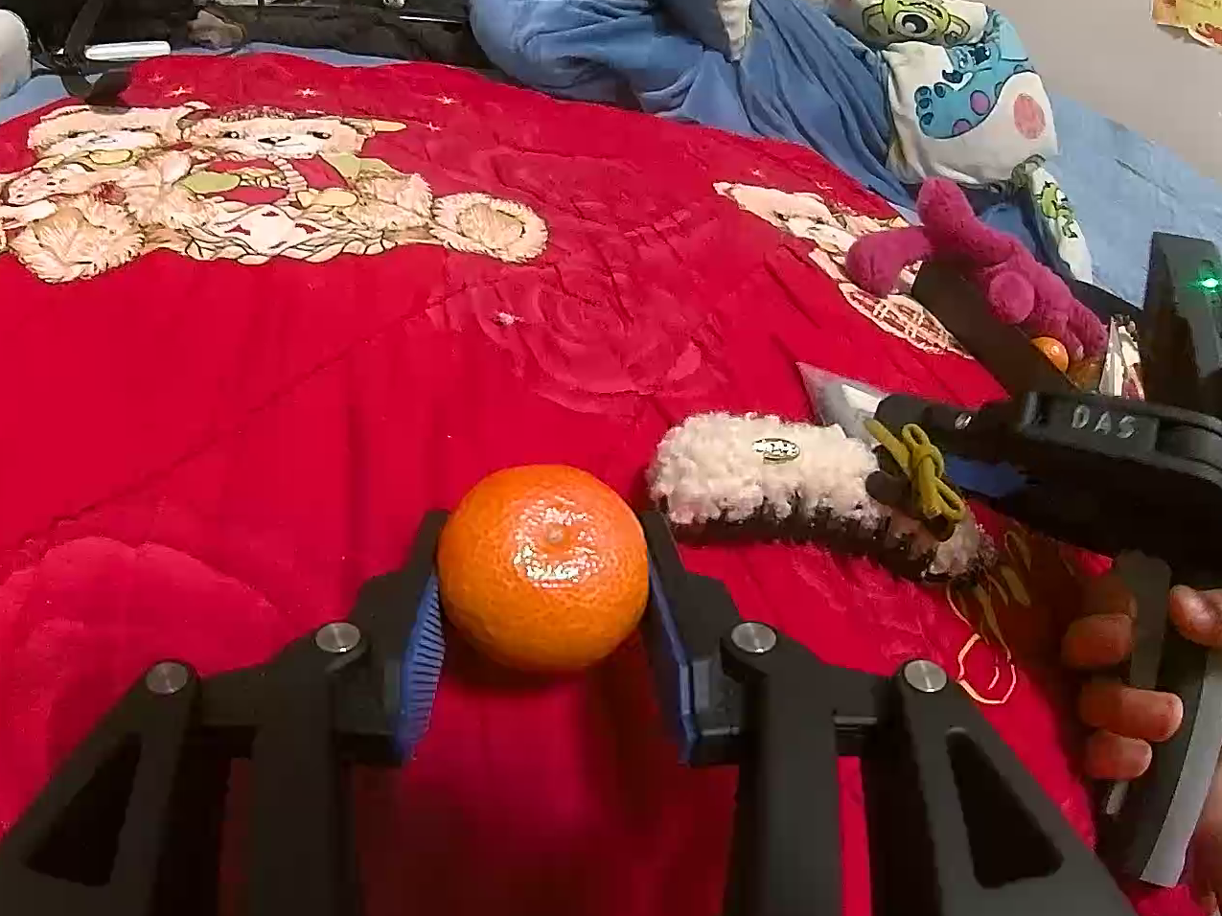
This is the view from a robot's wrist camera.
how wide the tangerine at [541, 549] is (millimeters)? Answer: 36 millimeters.
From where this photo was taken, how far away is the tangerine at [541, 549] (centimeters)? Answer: 9.3 centimeters.
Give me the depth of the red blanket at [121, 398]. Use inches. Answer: 5.3 inches.
